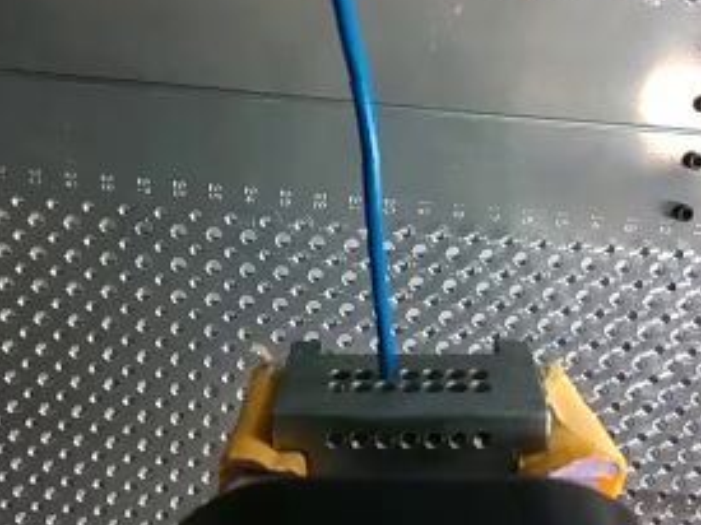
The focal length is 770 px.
<question>hey which is further back, pixel [322, 44] or pixel [103, 429]</question>
<answer>pixel [103, 429]</answer>
<question>Work out how far the smooth metal strip seen at [238, 113] is from the camera's viewpoint. Answer in cm. Just the number.</question>
<answer>43.0</answer>
<question>Say the depth of pixel [256, 77]. Answer in cm. Just the number.</question>
<answer>42.5</answer>
<question>Please verify whether the lens is less than 20 centimetres from pixel [467, 47].</question>
<answer>No</answer>
<question>distance from camera to pixel [699, 3] (cm)? Just the number.</question>
<answer>40.1</answer>
<question>How far is pixel [635, 26] from where the picture was taken (cm)? Just the number.</question>
<answer>40.6</answer>
